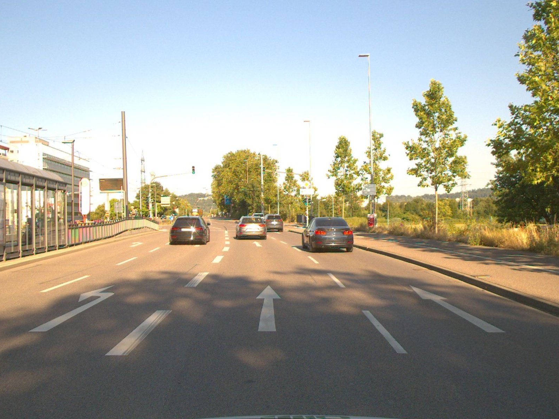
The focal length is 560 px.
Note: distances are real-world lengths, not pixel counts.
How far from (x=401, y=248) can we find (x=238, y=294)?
42.5ft

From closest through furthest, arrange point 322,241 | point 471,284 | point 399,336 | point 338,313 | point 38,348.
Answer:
1. point 38,348
2. point 399,336
3. point 338,313
4. point 471,284
5. point 322,241

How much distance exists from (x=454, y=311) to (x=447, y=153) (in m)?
22.4

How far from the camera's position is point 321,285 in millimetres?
12355

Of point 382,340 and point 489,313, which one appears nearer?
point 382,340

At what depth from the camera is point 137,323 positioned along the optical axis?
8098 millimetres

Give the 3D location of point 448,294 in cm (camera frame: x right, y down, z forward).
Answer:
(329, 157, 1103)

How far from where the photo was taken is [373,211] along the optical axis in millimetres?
40427

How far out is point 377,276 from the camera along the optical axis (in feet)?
46.5

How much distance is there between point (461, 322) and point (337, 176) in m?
48.6

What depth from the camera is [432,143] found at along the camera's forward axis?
101ft

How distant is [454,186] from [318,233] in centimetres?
1116

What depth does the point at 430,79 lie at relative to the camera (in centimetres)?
3103

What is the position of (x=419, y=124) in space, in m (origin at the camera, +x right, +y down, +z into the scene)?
(7.63, -4.41, 30.81)

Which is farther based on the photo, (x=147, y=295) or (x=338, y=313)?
(x=147, y=295)

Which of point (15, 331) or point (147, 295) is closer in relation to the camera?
point (15, 331)

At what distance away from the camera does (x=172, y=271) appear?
610 inches

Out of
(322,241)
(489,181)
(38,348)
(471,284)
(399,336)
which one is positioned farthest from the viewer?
(489,181)

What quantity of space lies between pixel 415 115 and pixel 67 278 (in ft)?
73.0

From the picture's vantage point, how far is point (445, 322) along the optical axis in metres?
8.20

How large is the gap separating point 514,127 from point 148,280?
13.8 m

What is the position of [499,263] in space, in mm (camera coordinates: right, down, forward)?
(5960, 1384, 15350)

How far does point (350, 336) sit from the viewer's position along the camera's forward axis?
23.7 feet
